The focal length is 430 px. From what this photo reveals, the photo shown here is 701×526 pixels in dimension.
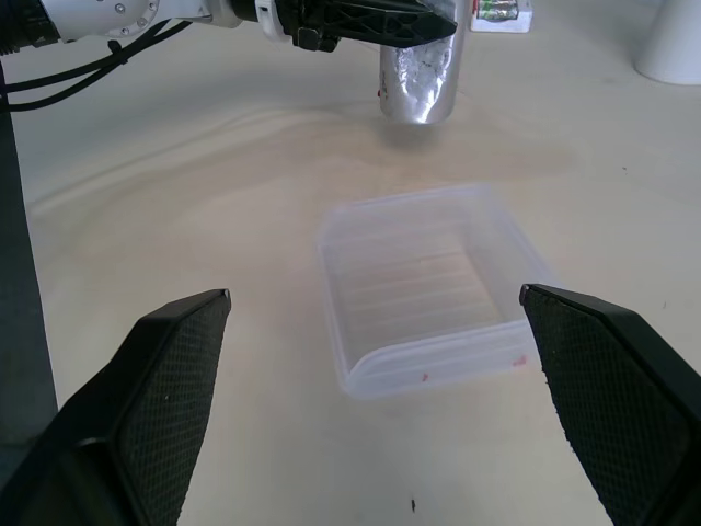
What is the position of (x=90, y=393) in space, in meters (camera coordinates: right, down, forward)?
(-0.036, 0.019, 0.060)

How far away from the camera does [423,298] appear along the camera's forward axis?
0.835 ft

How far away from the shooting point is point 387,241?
28.7cm

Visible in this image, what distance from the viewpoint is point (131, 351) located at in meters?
0.068

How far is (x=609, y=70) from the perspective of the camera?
462mm

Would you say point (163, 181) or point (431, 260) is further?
point (163, 181)

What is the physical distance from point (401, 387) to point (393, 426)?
2.2 cm

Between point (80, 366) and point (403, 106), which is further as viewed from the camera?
point (403, 106)

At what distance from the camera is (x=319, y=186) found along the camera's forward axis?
33.9 cm

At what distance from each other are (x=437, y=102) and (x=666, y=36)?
0.309 m

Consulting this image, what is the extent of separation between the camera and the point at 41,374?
0.242 meters

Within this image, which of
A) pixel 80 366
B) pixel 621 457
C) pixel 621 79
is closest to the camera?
pixel 621 457

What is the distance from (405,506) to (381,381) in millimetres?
60

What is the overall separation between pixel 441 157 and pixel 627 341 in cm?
30.9

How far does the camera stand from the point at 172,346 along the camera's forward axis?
7.0 cm

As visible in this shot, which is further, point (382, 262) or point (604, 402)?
point (382, 262)

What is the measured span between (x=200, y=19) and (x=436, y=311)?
0.830ft

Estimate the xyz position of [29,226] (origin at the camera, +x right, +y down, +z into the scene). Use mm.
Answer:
(-239, -25, 325)

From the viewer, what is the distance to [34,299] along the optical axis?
10.95 inches

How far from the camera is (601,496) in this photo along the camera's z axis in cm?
7.1

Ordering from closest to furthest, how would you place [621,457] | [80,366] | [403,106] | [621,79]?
1. [621,457]
2. [80,366]
3. [403,106]
4. [621,79]

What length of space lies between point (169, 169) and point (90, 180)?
0.218ft

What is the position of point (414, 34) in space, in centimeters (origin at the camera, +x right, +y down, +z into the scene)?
(4.3, -13.6, 26.0)
